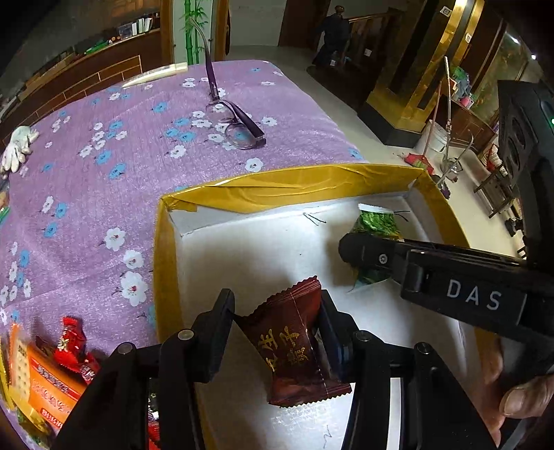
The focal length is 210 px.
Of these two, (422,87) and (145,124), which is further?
(422,87)

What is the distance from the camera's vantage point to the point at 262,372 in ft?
0.379

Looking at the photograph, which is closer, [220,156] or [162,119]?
[220,156]

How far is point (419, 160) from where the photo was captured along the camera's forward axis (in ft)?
4.815

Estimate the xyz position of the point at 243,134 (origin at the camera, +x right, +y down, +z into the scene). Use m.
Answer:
(-0.034, -0.118, 0.219)

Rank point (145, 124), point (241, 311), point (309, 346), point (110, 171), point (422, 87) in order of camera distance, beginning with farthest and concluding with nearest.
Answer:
point (422, 87)
point (145, 124)
point (110, 171)
point (241, 311)
point (309, 346)

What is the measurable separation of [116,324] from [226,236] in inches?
4.33

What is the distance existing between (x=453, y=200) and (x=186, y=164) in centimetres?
219.8

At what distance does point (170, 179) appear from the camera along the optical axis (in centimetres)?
18.0

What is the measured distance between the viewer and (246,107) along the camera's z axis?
24.9 centimetres

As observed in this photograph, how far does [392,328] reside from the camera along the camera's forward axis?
5.22 inches

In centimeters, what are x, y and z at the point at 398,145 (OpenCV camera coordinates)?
(119.0, -88.9, 164.2)

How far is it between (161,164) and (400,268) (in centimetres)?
22.1

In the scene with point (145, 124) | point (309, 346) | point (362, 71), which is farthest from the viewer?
point (362, 71)

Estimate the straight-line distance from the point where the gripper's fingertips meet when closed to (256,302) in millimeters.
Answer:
15

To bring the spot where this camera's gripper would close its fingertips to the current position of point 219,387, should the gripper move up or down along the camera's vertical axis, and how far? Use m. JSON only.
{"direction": "down", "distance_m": 0.060}

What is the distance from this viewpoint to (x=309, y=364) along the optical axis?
90mm

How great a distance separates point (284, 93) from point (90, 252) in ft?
1.108

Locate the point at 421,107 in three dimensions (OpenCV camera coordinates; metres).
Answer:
(1.282, -1.141, 1.247)

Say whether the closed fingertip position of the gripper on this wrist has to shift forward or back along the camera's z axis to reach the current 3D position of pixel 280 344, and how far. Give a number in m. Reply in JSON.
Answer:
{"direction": "back", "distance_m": 0.036}

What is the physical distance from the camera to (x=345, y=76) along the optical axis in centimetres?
194.8

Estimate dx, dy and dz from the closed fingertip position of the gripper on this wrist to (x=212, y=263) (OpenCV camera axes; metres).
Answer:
(-0.043, -0.018, 0.015)

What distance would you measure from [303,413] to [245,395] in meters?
0.040

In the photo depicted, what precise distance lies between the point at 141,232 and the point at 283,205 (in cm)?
11.9

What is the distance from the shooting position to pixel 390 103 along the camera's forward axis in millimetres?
1373

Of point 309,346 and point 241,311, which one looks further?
point 241,311

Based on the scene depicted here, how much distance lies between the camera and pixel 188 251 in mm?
148
